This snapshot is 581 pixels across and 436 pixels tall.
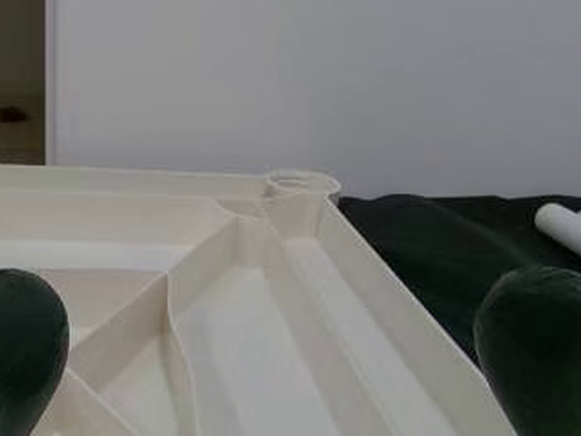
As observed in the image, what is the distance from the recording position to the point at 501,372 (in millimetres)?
98

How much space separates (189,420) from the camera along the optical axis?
262mm

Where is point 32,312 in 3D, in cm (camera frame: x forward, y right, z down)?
(8.8, -3.2, 1.2)

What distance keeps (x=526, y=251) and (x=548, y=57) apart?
6.98 inches

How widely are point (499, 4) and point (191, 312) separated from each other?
367 millimetres

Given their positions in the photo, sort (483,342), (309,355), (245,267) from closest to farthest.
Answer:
(483,342)
(309,355)
(245,267)

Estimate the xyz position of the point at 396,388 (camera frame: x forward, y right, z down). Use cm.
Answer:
(31.5, 4.5, 7.3)

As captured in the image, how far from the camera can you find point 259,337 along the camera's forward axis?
354mm

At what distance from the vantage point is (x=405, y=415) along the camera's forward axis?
29.5 centimetres

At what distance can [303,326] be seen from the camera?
1.160 ft

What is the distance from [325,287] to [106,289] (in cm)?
12.5

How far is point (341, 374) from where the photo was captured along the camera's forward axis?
30.9cm

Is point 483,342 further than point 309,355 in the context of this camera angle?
No

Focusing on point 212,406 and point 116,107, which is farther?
point 116,107

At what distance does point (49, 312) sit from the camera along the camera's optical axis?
91 mm

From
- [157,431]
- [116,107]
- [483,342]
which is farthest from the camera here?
[116,107]

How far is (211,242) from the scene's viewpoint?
0.41 metres

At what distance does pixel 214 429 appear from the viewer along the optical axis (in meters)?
0.28

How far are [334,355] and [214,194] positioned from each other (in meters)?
0.22

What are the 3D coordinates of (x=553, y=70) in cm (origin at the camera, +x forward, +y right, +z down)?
(62.2, 21.0, -11.9)

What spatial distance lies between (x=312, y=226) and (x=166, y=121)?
0.14 m

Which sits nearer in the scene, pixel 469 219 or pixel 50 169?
pixel 50 169

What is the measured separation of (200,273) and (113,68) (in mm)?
202
